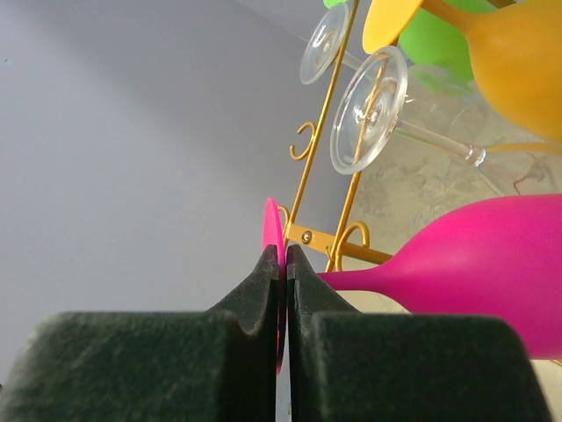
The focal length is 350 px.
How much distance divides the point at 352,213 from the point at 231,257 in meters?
0.286

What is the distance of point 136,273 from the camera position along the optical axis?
654 millimetres

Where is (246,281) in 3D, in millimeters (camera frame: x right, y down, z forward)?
(-12, 19, 101)

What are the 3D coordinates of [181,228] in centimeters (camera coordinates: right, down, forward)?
(-20.9, 2.5, 68.4)

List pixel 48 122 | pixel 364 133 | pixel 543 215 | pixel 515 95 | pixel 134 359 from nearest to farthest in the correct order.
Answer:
1. pixel 134 359
2. pixel 543 215
3. pixel 364 133
4. pixel 515 95
5. pixel 48 122

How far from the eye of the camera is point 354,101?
8.03 inches

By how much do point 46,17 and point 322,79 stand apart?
1.802 feet

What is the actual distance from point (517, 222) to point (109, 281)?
0.668m

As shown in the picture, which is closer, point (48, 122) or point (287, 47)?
point (48, 122)

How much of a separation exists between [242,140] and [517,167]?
1.921ft

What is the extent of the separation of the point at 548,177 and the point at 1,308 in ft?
2.515

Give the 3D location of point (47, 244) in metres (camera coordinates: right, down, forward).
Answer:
(-0.420, 0.051, 0.600)

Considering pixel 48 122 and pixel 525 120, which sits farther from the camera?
pixel 48 122

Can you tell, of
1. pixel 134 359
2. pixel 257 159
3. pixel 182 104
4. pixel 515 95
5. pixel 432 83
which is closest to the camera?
pixel 134 359

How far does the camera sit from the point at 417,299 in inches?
5.51

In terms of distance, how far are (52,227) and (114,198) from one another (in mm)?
113

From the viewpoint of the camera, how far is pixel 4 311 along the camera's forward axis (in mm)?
579

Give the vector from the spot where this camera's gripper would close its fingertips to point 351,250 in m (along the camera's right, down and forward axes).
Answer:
(0.048, 0.009, 0.099)

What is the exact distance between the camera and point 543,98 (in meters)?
0.203

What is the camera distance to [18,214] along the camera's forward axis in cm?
58.3

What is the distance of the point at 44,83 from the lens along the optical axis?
594 millimetres

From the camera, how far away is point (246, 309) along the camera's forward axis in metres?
0.081

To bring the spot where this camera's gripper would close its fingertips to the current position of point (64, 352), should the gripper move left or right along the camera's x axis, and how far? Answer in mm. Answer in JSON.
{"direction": "left", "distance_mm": 20}

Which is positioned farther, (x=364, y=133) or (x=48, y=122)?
(x=48, y=122)

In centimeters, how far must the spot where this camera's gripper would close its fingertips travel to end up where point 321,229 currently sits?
66.4

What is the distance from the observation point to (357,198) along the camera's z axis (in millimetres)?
778

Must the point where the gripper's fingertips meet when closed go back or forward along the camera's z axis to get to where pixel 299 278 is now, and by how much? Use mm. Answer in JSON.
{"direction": "back", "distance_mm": 47}
